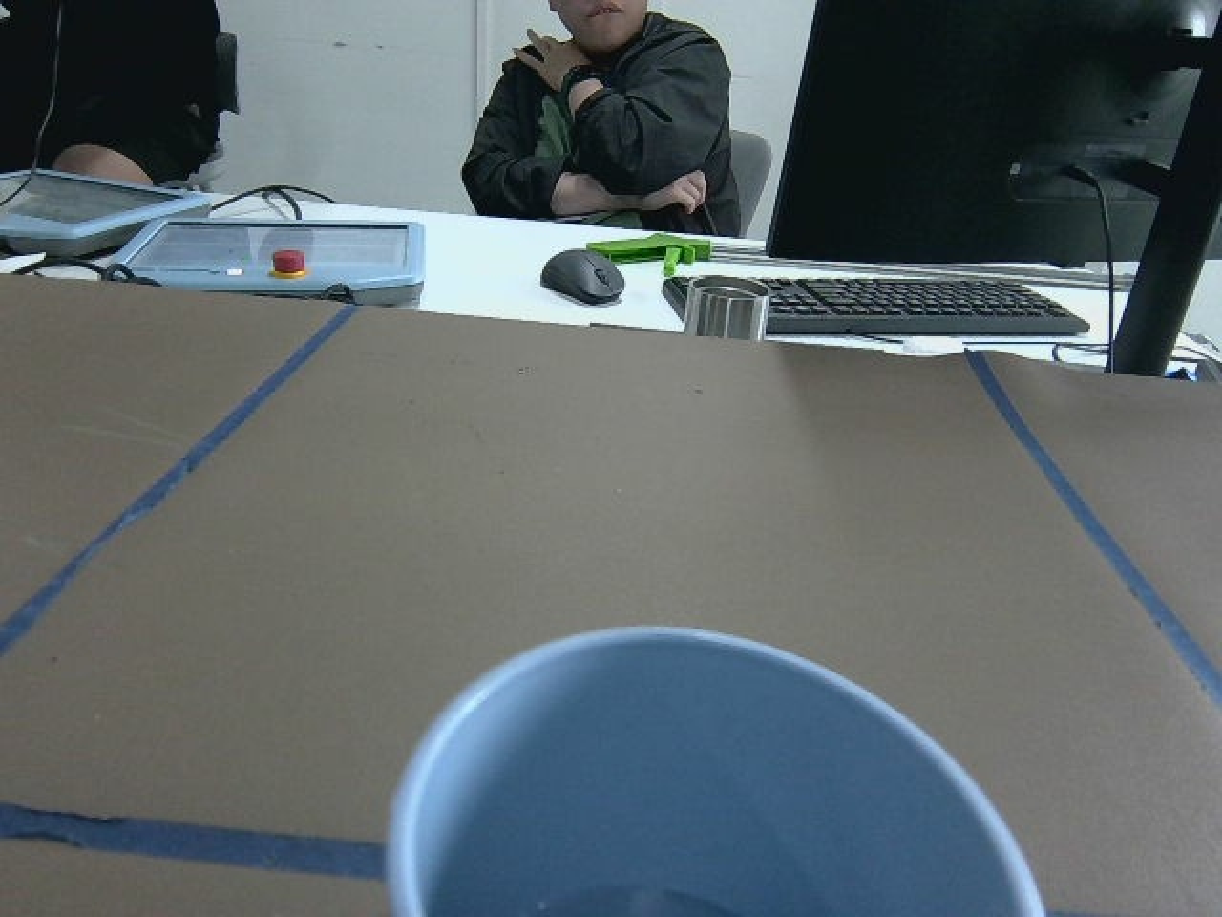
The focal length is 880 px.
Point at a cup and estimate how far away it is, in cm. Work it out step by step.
Position in the image: (728, 306)
Opposite edges: (687, 303), (767, 310)
Size in the image = √((767 − 687)² + (310 − 303)²) = 80 px
Physical size ≈ 5.5 cm
Distance = focal length × physical size / size in the image = 880 × 5.5 / 80 = 60.5 cm
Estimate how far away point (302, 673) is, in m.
0.276
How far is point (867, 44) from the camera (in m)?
0.560
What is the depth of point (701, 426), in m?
0.456
